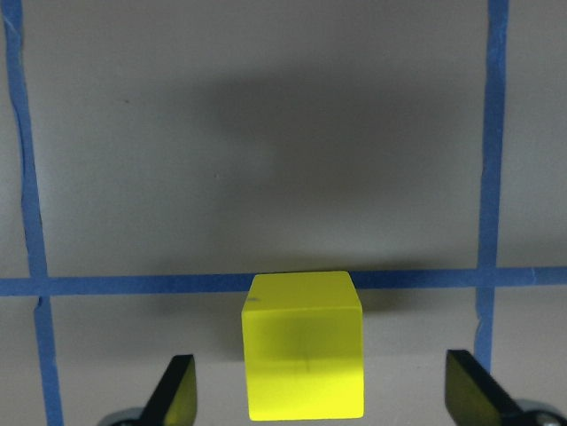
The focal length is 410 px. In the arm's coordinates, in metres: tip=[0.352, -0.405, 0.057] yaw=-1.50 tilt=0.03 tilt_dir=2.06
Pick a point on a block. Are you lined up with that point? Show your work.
Block: pixel (302, 319)
Going straight down, the gripper lands at: (316, 352)
Offset right in the image ≈ -0.005 m
Offset up in the image ≈ 0.014 m
Image right, in the arm's axes = (cos(yaw), sin(yaw)) = (cos(-1.50), sin(-1.50)) = (0.071, -0.997)
Image up, in the arm's axes = (-sin(yaw), cos(yaw)) = (0.997, 0.071)
Move = offset right × image right + offset up × image up = -0.005 × (0.071, -0.997) + 0.014 × (0.997, 0.071) = (0.014, 0.006) m
Target = tip + move = (0.352, -0.405) + (0.014, 0.006) = (0.366, -0.399) m
Length of the move = √(0.014² + 0.006²) = 0.015 m
Lined up (within 0.02 m)? 0.015 < 0.02, so yes
